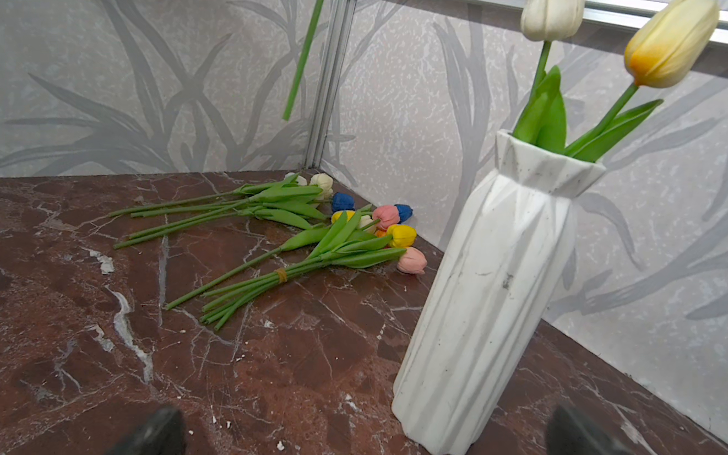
Checking point (x=505, y=421) against point (x=293, y=202), the farther from the camera turns out to be point (x=293, y=202).
Comparing point (x=494, y=303) and the flowers @ (x=333, y=243), the more distant object is the flowers @ (x=333, y=243).
From the lens, point (x=676, y=353) is about 48.7 centimeters away.
Of point (x=126, y=131) and point (x=702, y=96), the one sitting further away is point (x=126, y=131).
Seen from the camera, point (x=667, y=319) lies at a depth of 49.0 centimeters.
The segment joining the flowers @ (x=333, y=243) and point (x=667, y=319) has a length of 44.6 centimeters.
